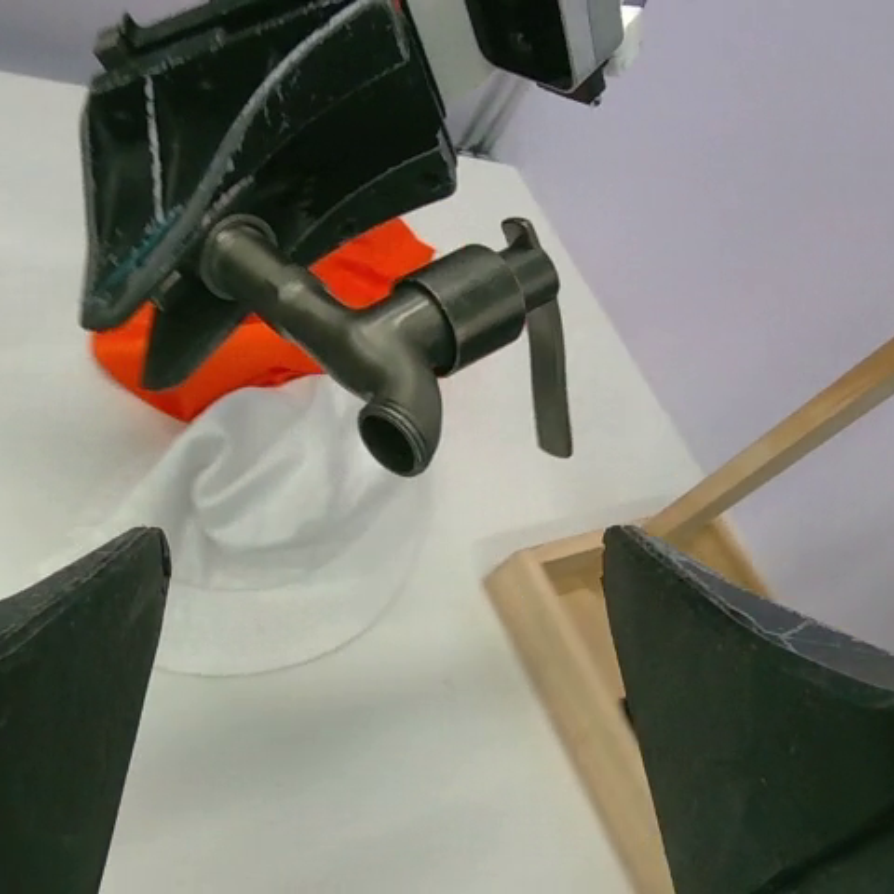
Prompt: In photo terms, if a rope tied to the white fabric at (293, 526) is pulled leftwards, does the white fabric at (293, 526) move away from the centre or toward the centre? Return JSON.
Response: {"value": "away from the centre"}

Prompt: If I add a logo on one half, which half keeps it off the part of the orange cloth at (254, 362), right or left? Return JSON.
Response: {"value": "right"}

